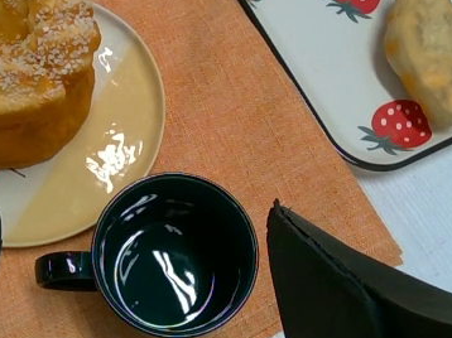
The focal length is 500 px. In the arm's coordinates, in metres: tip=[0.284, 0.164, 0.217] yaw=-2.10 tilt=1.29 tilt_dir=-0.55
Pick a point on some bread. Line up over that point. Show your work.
Bread: pixel (424, 38)
Spot straight below the gripper: (116, 297)
Error right in the picture ≈ 0.226 m
Error up in the picture ≈ 0.194 m
Picture right, in the arm's axes = (cos(yaw), sin(yaw)) = (cos(-2.10), sin(-2.10)) = (-0.505, -0.863)
Picture up, in the arm's axes = (-sin(yaw), cos(yaw)) = (0.863, -0.505)
Move = error right × picture right + error up × picture up = 0.226 × (-0.505, -0.863) + 0.194 × (0.863, -0.505) = (0.053, -0.293) m
Goal = tip + move = (0.284, 0.164) + (0.053, -0.293) = (0.337, -0.129) m
Distance to move = √(0.053² + (-0.293)²) = 0.298 m
Lined up before moving (within 0.02 m)? 0.298 ≥ 0.02, so no
